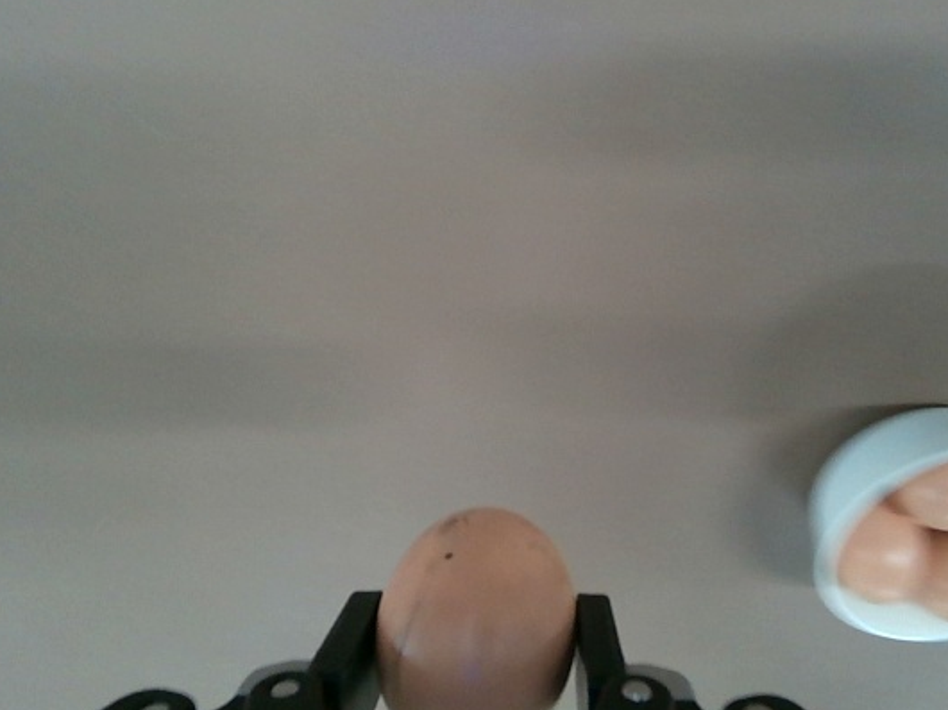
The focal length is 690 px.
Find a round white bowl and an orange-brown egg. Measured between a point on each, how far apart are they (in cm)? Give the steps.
Round white bowl: pixel (914, 440), depth ≈ 29.4 cm
Orange-brown egg: pixel (884, 557), depth ≈ 30.0 cm
Gap across the image ≈ 5.2 cm
Depth gap = 30.0 - 29.4 = 0.6 cm
Straight-line distance = sqrt(gap across the image^2 + depth gap^2) = sqrt(5.2^2 + 0.6^2) = 5.2 cm
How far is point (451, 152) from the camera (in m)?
0.26
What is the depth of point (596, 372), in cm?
30.8
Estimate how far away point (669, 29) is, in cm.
23.8
